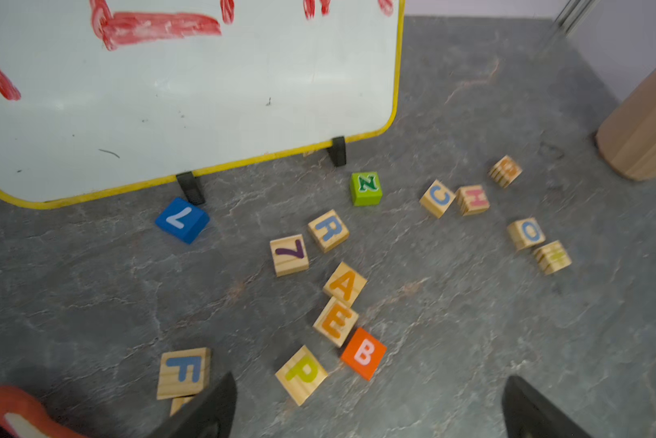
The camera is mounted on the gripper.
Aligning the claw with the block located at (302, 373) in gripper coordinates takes 4.5 centimetres left and 9.7 centimetres down.
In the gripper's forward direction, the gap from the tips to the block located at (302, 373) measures 8.5 centimetres.
